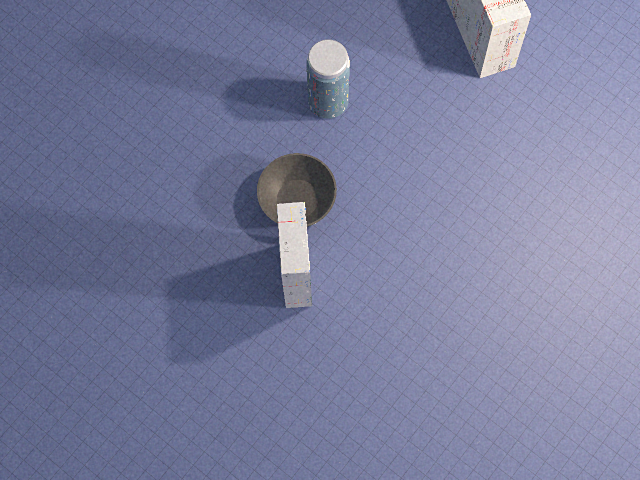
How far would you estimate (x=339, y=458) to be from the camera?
1.728 meters

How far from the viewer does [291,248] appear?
164.8 centimetres

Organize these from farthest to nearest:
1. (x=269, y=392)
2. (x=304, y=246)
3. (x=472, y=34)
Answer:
(x=472, y=34) > (x=269, y=392) > (x=304, y=246)

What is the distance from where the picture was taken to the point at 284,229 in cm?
165.7

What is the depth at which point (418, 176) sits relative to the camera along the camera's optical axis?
1.863m

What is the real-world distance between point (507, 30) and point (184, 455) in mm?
767

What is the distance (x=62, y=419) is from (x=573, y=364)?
2.418 ft

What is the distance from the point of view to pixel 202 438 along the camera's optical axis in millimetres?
1740

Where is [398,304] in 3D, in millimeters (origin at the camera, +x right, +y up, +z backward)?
(115, -95, -1799)

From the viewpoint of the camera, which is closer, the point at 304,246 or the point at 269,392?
the point at 304,246

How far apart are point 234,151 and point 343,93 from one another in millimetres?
193

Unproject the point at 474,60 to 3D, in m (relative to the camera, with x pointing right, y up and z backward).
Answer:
(0.241, 0.280, -1.910)

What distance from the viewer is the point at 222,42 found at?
76.33 inches

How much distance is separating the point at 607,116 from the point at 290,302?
57.4 centimetres

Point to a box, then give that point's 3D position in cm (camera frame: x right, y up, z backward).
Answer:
[294,254], at (-3.4, -1.9, -164.5)

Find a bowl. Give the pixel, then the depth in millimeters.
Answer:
(297, 186), 1855 millimeters

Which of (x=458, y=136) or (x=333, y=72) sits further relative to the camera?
(x=458, y=136)

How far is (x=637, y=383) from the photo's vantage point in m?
1.758

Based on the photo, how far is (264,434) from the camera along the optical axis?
1740mm
